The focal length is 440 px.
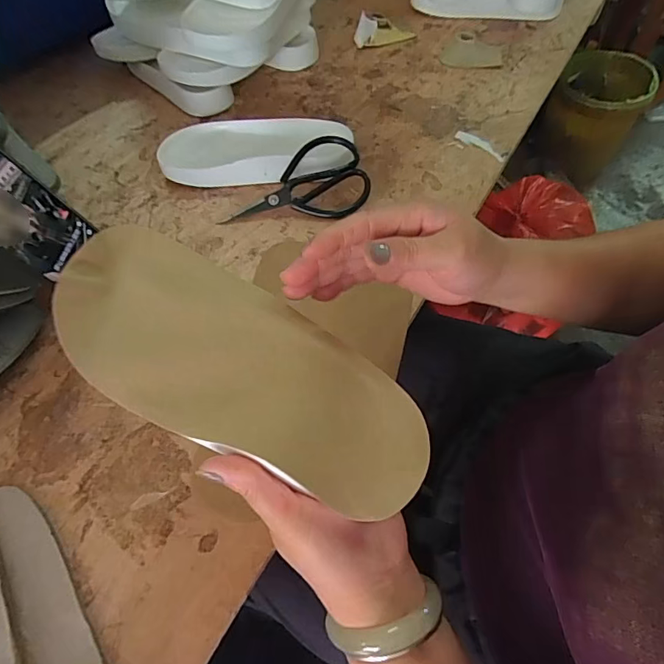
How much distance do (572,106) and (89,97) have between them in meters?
1.381

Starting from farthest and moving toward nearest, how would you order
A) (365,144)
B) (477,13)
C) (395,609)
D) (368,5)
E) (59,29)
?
1. (368,5)
2. (477,13)
3. (59,29)
4. (365,144)
5. (395,609)

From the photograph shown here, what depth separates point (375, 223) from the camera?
10.62 inches

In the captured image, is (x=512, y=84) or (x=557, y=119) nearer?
(x=512, y=84)

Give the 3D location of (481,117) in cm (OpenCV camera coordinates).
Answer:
(19.6, -28.1, 58.2)

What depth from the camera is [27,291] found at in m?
0.414

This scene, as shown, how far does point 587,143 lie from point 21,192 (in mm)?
1580

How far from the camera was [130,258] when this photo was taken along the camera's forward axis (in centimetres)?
28.1

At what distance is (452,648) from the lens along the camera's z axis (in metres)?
0.258

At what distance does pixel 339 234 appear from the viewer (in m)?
0.265

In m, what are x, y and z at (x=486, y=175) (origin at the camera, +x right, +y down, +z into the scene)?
(0.184, -0.187, 0.529)

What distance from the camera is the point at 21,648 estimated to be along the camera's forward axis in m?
0.298

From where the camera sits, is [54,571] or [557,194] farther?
[557,194]

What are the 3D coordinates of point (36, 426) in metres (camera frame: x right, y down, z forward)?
(-0.261, 0.083, 0.392)

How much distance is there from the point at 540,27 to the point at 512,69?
11.9 centimetres

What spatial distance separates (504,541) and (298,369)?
0.733ft

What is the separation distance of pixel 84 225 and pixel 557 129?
1481mm

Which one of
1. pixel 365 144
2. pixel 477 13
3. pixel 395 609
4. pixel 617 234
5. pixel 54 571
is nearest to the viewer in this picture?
pixel 395 609

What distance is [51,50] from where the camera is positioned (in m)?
0.652

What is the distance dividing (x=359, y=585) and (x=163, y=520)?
0.587 ft

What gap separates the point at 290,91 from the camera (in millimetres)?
633

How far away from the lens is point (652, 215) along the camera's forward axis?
4.648 ft

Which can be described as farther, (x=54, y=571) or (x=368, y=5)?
(x=368, y=5)
